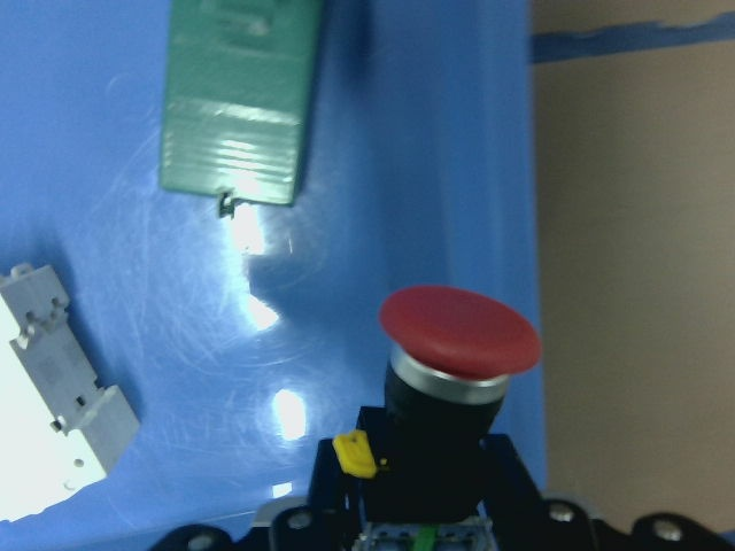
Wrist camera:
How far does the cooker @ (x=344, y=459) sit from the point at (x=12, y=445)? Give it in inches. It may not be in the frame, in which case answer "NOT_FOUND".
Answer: NOT_FOUND
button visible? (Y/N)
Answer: Y
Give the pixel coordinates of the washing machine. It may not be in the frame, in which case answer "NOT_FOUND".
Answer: NOT_FOUND
